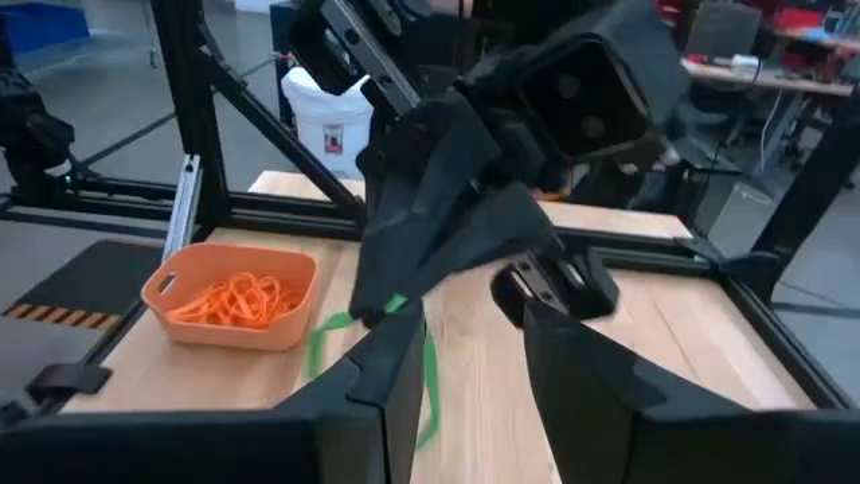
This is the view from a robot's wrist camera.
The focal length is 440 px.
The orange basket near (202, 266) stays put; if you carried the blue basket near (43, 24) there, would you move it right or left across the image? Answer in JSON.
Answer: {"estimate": "right"}
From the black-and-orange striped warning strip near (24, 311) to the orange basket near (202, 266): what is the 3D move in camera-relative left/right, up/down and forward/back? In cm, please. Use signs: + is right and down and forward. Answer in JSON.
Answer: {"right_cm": 115.1, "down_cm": -20.5, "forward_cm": -101.8}
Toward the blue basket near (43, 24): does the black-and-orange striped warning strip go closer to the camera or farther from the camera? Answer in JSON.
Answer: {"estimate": "farther"}
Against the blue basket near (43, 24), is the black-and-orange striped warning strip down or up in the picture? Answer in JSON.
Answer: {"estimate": "down"}
